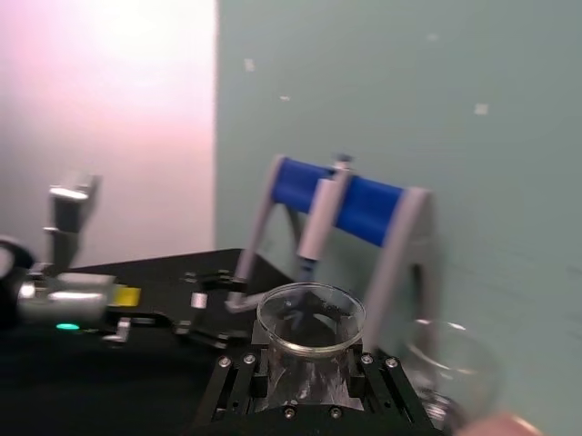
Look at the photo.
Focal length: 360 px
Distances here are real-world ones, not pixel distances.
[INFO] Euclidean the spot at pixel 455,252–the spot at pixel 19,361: 0.57 m.
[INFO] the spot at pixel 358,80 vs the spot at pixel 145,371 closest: The spot at pixel 145,371.
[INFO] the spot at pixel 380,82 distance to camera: 0.51 m.
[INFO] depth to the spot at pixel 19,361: 0.46 m.
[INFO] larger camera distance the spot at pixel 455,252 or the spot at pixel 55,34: The spot at pixel 55,34.
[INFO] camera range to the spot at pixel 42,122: 0.88 m.
